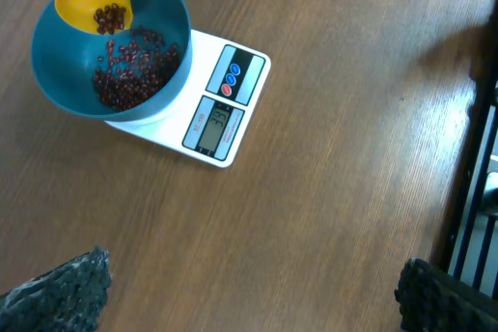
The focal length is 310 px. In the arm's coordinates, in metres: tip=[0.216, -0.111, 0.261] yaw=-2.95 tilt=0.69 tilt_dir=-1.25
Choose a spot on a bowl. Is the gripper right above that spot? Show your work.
Bowl: at (67, 49)
Going straight down, the gripper lands at: (282, 244)
Gap right in the picture: about -0.241 m
Gap up in the picture: about 0.212 m
Picture right, in the arm's axes = (cos(yaw), sin(yaw)) = (cos(-2.95), sin(-2.95)) = (-0.982, -0.190)
Picture up, in the arm's axes = (-sin(yaw), cos(yaw)) = (0.190, -0.982)
Move = gap right * picture right + gap up * picture up = -0.241 * (-0.982, -0.190) + 0.212 * (0.190, -0.982) = (0.277, -0.162) m
New position = tip + move = (0.216, -0.111) + (0.277, -0.162) = (0.493, -0.273) m
Length of the move = sqrt(0.277^2 + (-0.162)^2) = 0.321 m
Lined up (within 0.02 m)? 0.321 >= 0.02, so no
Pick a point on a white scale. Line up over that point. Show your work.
White scale: at (199, 126)
Going straight down, the gripper lands at: (282, 244)
Gap right in the picture: about -0.098 m
Gap up in the picture: about 0.135 m
Picture right, in the arm's axes = (cos(yaw), sin(yaw)) = (cos(-2.95), sin(-2.95)) = (-0.982, -0.190)
Picture up, in the arm's axes = (-sin(yaw), cos(yaw)) = (0.190, -0.982)
Move = gap right * picture right + gap up * picture up = -0.098 * (-0.982, -0.190) + 0.135 * (0.190, -0.982) = (0.122, -0.114) m
New position = tip + move = (0.216, -0.111) + (0.122, -0.114) = (0.338, -0.225) m
Length of the move = sqrt(0.122^2 + (-0.114)^2) = 0.167 m
Lined up to begin with (within 0.02 m)? 0.167 >= 0.02, so no
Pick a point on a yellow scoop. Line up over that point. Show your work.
Yellow scoop: at (79, 1)
Going straight down, the gripper lands at: (282, 244)
Gap right in the picture: about -0.183 m
Gap up in the picture: about 0.220 m
Picture right, in the arm's axes = (cos(yaw), sin(yaw)) = (cos(-2.95), sin(-2.95)) = (-0.982, -0.190)
Picture up, in the arm's axes = (-sin(yaw), cos(yaw)) = (0.190, -0.982)
Move = gap right * picture right + gap up * picture up = -0.183 * (-0.982, -0.190) + 0.220 * (0.190, -0.982) = (0.222, -0.181) m
New position = tip + move = (0.216, -0.111) + (0.222, -0.181) = (0.438, -0.292) m
Length of the move = sqrt(0.222^2 + (-0.181)^2) = 0.286 m
Lined up to begin with (within 0.02 m)? 0.286 >= 0.02, so no
